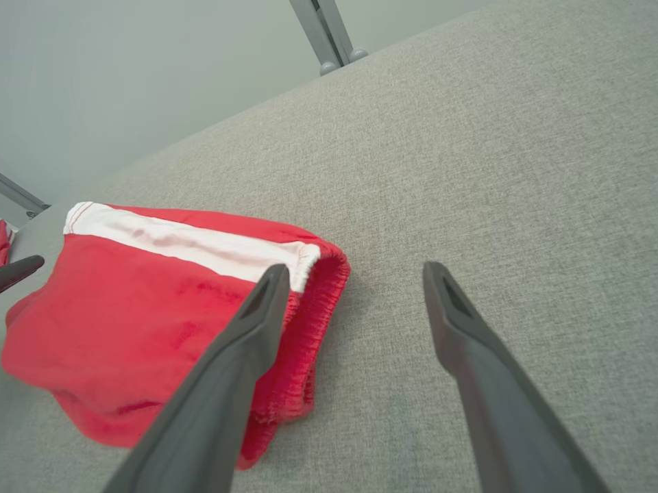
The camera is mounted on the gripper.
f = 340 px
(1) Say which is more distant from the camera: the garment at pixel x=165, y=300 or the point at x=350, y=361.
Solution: the garment at pixel x=165, y=300
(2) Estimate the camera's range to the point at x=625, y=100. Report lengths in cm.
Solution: approximately 18.4 cm
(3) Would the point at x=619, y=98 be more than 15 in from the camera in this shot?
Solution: no
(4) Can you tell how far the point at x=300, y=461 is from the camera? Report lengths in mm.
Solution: approximately 160 mm
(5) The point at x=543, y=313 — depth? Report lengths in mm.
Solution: approximately 144 mm
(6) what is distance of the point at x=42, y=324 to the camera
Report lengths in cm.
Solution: approximately 28.1 cm
